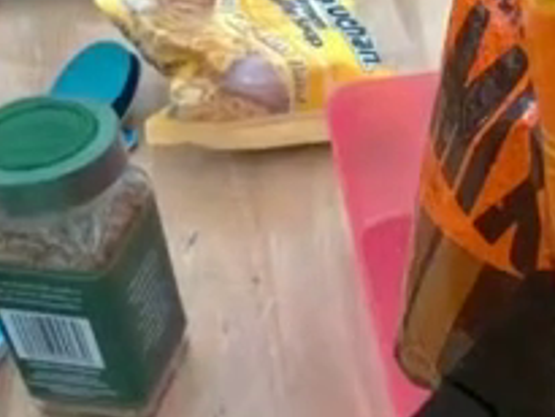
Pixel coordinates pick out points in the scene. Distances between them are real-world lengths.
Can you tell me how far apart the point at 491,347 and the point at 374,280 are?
282mm

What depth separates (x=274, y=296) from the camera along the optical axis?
1.187 ft

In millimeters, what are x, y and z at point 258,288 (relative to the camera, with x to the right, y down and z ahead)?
(-5, 32, 366)

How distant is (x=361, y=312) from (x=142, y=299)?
0.299 ft

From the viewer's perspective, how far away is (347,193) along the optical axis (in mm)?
340

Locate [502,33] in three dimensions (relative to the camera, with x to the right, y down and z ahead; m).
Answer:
(0.031, -0.024, 0.118)

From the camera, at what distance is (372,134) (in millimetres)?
359

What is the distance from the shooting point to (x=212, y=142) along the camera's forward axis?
40.7 centimetres

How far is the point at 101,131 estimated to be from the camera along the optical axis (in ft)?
0.894

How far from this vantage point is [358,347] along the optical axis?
1.099 ft

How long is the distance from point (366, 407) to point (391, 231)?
0.091m

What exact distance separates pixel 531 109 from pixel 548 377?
0.163 ft

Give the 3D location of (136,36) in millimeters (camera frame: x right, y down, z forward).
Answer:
(-64, -82, 441)

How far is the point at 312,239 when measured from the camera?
38.4cm

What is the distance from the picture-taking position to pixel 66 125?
0.902ft

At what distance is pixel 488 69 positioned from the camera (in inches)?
4.81
